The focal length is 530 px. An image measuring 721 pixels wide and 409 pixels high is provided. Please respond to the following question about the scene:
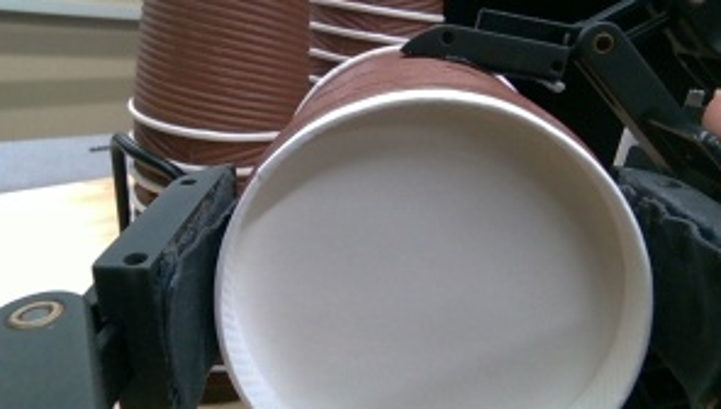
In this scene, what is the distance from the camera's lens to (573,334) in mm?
86

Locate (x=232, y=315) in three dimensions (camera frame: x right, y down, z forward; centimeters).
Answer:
(-2.1, 1.8, 8.7)

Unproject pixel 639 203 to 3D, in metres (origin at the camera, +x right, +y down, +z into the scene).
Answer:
(0.049, 0.000, 0.091)

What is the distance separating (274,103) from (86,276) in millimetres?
219

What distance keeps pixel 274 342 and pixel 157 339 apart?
20 millimetres

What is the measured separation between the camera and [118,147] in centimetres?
25.3

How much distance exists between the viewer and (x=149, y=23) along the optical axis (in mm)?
226

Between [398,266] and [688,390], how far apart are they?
4.7 centimetres

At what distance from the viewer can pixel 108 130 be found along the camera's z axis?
166.0cm

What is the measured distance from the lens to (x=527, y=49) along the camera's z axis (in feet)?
0.435

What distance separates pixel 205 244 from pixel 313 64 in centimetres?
23.1

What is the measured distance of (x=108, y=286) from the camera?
0.238ft

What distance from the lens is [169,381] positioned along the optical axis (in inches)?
3.05

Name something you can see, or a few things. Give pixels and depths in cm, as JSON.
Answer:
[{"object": "cup", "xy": [437, 290], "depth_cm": 8.6}]

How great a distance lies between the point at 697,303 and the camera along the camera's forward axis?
0.077 metres
